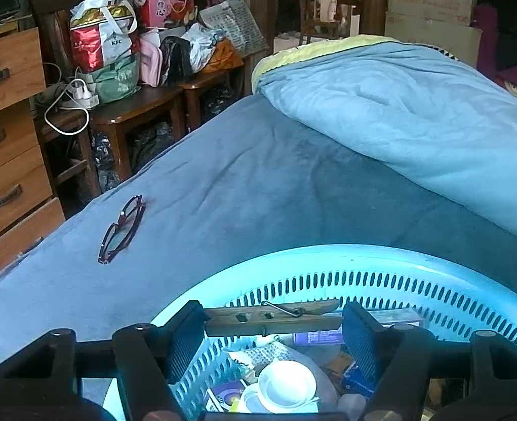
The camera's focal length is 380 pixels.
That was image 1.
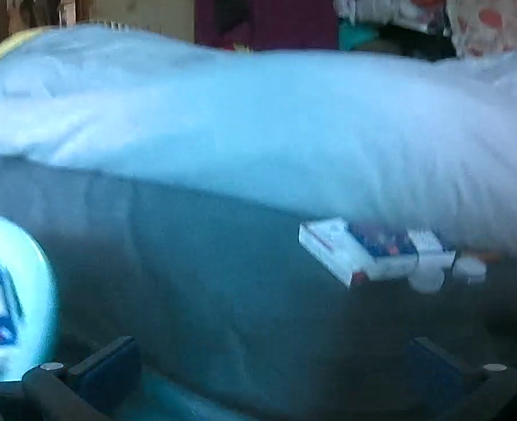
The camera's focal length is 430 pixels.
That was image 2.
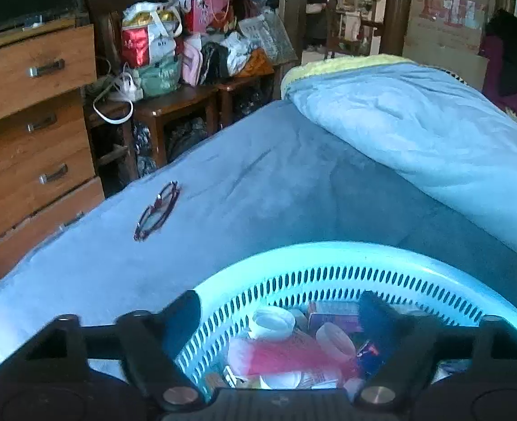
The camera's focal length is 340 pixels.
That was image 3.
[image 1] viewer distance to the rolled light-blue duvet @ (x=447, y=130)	63.5cm
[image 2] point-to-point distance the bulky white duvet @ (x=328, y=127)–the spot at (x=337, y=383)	32.2cm
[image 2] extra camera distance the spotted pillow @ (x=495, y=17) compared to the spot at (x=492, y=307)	77.2cm
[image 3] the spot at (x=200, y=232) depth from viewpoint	47.6cm
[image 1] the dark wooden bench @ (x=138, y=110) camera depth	132.0cm
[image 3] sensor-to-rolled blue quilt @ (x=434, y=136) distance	61.8cm
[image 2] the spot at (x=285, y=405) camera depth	28.0cm
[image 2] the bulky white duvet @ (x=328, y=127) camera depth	52.1cm
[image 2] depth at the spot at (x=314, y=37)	162.0cm
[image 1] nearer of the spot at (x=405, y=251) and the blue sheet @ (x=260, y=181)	the spot at (x=405, y=251)
